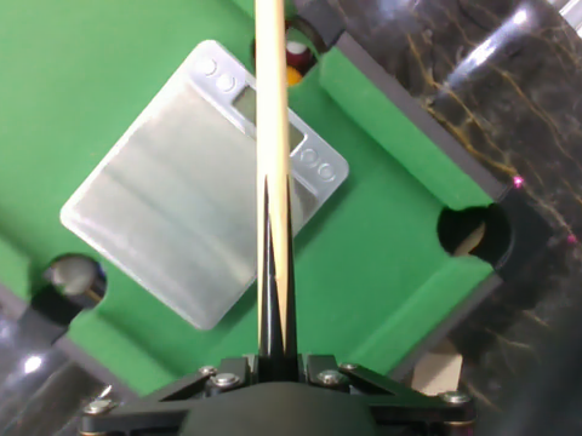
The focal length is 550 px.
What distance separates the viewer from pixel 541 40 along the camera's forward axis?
35.2cm

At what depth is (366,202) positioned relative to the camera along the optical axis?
31.1cm

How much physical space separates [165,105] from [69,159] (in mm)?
64

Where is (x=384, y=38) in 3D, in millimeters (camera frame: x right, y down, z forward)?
(60, -114, 348)

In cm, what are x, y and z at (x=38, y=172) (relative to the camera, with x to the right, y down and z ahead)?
(-13.8, -2.5, 30.0)

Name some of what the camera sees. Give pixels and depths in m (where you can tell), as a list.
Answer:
- wooden cue stick [273, 133]
- small plain orange blob [294, 76]
- flat silver pocket scale [187, 193]: 0.293 m

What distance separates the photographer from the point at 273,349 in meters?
0.160

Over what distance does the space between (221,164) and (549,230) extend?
0.598ft

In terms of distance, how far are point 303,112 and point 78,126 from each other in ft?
0.403

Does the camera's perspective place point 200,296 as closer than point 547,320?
Yes

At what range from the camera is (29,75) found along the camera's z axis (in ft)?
0.954

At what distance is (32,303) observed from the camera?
29.9 centimetres

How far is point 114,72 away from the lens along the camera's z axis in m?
0.293

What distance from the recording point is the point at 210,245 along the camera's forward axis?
0.299 meters

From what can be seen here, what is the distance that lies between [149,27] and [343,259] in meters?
0.166

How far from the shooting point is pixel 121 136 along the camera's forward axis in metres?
0.298

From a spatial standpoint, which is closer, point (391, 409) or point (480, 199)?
point (391, 409)

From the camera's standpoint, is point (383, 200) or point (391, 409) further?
point (383, 200)
